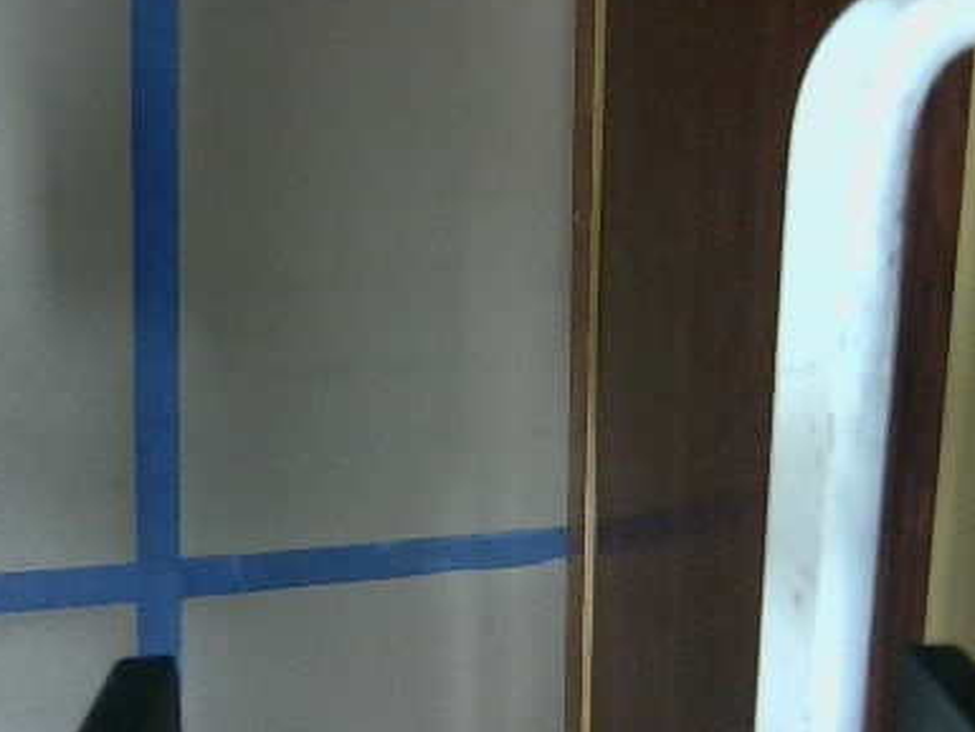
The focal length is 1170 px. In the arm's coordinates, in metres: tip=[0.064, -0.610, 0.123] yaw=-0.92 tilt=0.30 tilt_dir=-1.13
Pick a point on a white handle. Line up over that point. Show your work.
White handle: pixel (882, 54)
Going straight down, the gripper lands at: (339, 410)
Error right in the picture: about 0.029 m
Error up in the picture: about 0.084 m
Picture right, in the arm's axes = (cos(yaw), sin(yaw)) = (cos(-0.92), sin(-0.92)) = (0.606, -0.796)
Picture up, in the arm's axes = (-sin(yaw), cos(yaw)) = (0.796, 0.606)
Move = error right * picture right + error up * picture up = 0.029 * (0.606, -0.796) + 0.084 * (0.796, 0.606) = (0.084, 0.028) m
Target = tip + move = (0.064, -0.610) + (0.084, 0.028) = (0.148, -0.582) m
Distance to move = sqrt(0.084^2 + 0.028^2) = 0.089 m
Lined up to begin with (within 0.02 m)? 0.089 >= 0.02, so no
